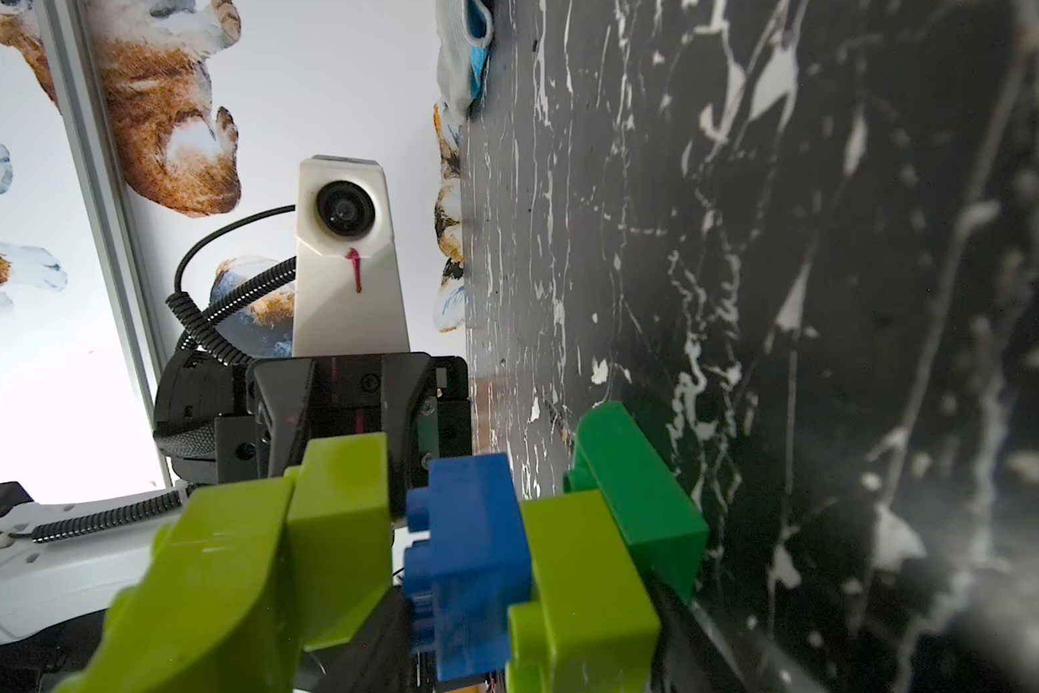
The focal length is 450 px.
Does a 0.01 m opening suffice to grasp the blue brick across its width?
No

